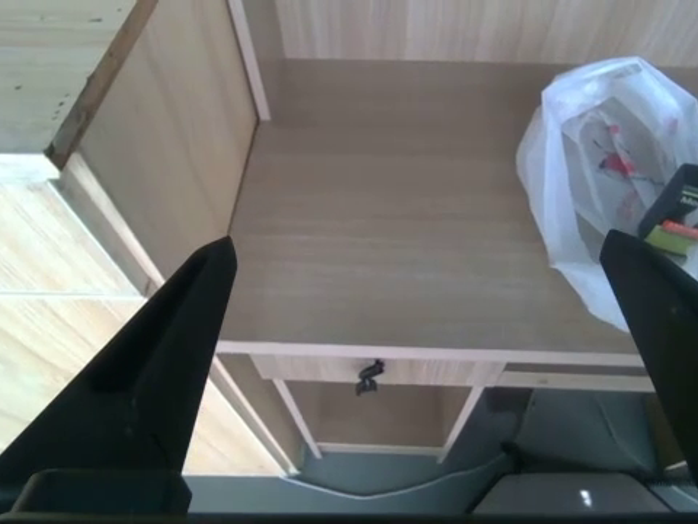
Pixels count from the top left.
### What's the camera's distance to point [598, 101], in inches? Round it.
21 inches.

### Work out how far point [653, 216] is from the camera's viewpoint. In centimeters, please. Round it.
48 centimeters.

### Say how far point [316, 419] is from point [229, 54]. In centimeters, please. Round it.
71 centimeters.

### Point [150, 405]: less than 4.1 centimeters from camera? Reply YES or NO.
NO.

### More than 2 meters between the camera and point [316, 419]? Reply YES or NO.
NO.

